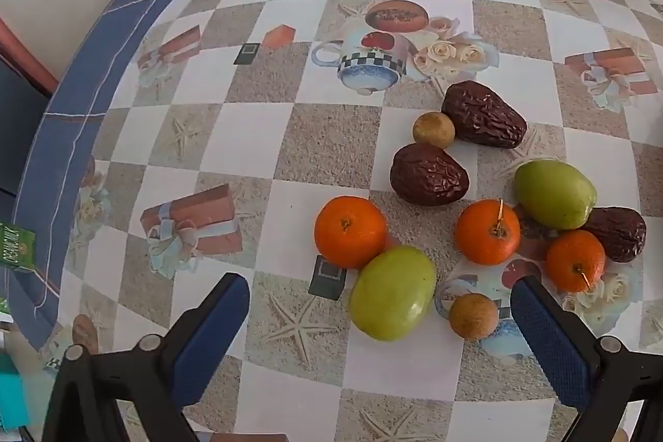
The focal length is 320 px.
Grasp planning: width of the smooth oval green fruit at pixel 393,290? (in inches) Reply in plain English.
Around 1.5 inches across.

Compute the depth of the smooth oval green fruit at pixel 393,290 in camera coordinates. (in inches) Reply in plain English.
It's roughly 5.6 inches from the lens.

